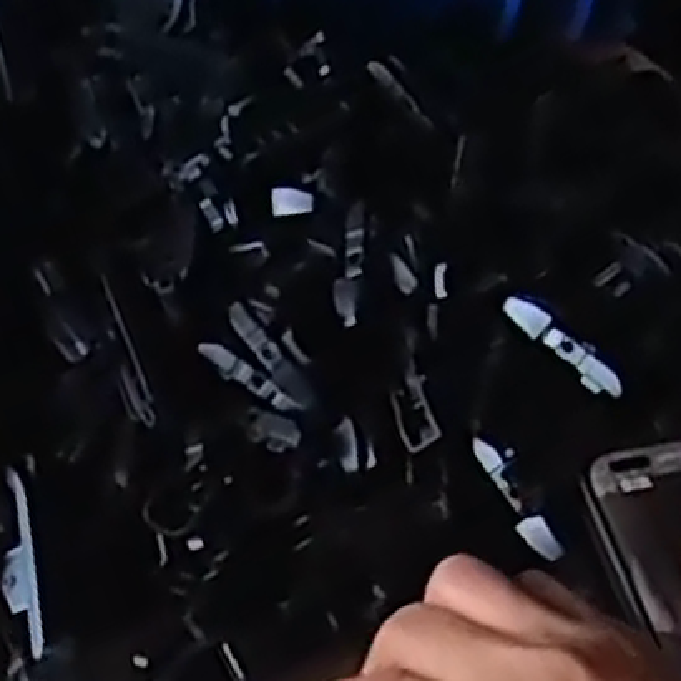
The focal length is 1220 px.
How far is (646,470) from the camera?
1.324ft

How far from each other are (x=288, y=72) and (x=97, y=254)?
0.128 m

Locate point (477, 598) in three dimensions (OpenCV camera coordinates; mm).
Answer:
(35, 67, 321)

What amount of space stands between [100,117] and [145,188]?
3.6 cm

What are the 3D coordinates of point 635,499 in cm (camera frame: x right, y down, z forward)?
(9.3, 5.0, 39.6)

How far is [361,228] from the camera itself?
1.417 ft

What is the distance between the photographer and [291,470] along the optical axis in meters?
0.402

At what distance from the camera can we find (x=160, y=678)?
361 mm

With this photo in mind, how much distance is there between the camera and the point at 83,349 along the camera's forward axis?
397 mm

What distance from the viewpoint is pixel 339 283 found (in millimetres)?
423

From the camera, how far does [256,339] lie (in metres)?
0.414

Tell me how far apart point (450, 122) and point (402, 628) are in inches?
9.22

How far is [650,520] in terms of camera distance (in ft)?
1.290

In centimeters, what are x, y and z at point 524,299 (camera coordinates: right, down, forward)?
(6.1, -1.4, 41.8)

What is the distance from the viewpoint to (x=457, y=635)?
1.024 feet
